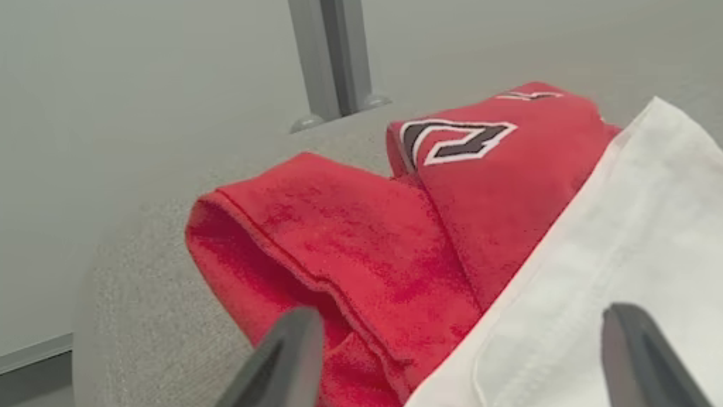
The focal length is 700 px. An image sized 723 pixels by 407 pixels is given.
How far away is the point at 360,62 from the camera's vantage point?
2.403 ft

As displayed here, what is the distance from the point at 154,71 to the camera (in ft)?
2.18

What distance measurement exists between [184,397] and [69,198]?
0.47 m

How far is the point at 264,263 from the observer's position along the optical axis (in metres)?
0.20

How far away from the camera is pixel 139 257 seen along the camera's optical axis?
347 millimetres

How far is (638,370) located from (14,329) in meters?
0.76

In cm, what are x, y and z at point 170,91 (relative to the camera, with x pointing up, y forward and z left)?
(10.2, 67.9, 17.3)

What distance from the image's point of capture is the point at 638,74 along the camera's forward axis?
42.3cm

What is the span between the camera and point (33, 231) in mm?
691

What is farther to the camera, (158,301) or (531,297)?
(158,301)

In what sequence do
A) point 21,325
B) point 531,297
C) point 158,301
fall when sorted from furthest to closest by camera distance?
1. point 21,325
2. point 158,301
3. point 531,297

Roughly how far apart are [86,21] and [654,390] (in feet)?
2.07

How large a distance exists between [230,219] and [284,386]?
11.5 cm

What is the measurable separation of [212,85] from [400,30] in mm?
198

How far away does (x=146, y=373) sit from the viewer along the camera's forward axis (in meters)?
0.28

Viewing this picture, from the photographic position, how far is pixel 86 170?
0.69 m

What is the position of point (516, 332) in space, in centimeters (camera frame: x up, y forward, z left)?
(-2.7, 14.1, -3.3)

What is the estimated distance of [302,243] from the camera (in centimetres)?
18.5

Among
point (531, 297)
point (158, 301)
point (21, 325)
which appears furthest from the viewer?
point (21, 325)

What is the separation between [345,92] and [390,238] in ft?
1.88

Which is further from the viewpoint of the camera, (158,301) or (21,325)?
(21,325)

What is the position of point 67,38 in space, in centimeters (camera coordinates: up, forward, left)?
(13.6, 62.8, 24.3)
